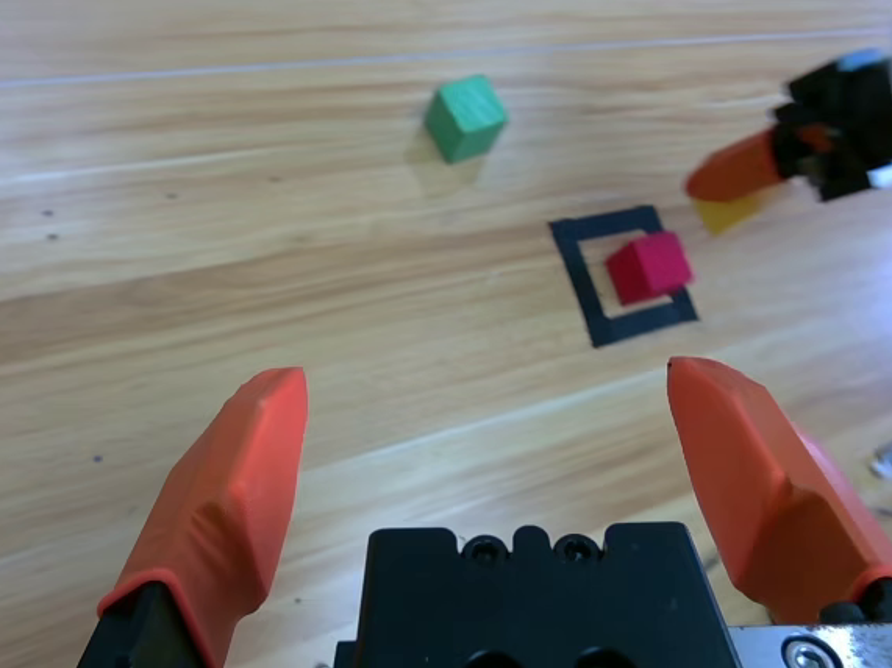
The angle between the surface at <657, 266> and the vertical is 80 deg.
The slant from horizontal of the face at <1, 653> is 0 deg.
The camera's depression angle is 66 deg.
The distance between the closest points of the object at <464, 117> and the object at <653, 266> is 12 cm.
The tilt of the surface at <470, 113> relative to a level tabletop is 2 deg.
